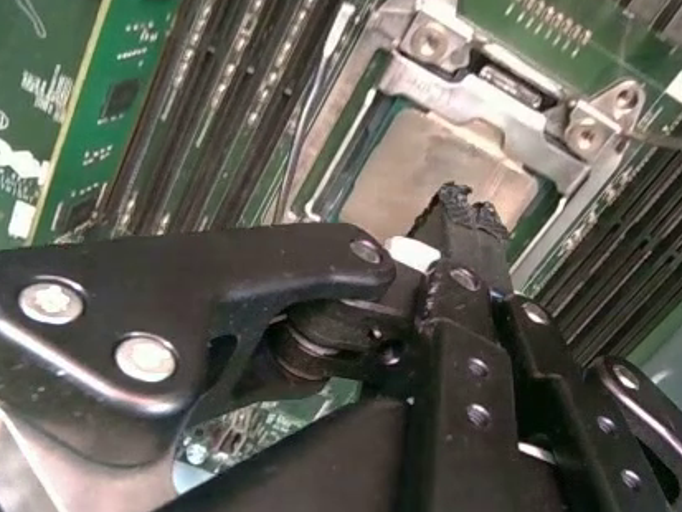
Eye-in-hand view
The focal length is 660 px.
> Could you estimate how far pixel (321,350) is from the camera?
0.11 m, roughly.
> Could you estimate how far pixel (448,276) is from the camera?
0.12 m, roughly.
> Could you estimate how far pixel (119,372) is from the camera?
0.07 m, roughly.
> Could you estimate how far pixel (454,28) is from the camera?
0.15 m, roughly.
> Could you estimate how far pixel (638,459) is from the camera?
0.09 m, roughly.
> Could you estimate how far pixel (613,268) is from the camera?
0.18 m, roughly.
